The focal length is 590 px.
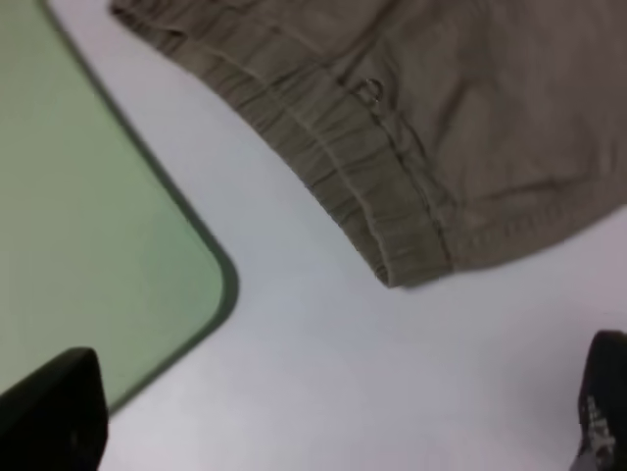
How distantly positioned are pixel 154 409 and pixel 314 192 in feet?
0.59

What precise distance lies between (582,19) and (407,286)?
20.9 centimetres

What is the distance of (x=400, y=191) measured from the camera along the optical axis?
39.4 centimetres

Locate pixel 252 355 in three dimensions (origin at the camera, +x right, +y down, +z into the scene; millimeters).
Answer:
(-41, 82, 399)

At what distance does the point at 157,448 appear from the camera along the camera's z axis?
0.39 metres

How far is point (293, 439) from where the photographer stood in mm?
382

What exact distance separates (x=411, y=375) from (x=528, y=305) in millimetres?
86

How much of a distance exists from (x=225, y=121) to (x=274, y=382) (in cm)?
19.4

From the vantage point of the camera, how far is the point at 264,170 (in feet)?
1.42

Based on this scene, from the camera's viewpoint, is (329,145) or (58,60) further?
(58,60)

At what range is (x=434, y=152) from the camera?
40.1cm

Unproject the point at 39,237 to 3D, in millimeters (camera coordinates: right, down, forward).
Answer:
(-201, 3, 443)

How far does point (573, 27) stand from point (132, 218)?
1.081 feet

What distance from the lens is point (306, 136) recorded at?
0.41 metres

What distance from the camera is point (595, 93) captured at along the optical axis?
0.40 meters

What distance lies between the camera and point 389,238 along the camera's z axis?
38.9 cm

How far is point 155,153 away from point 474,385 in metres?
0.28

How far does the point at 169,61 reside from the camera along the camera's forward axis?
0.47 meters

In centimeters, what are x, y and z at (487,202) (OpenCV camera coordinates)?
(11.4, -2.0, 39.3)
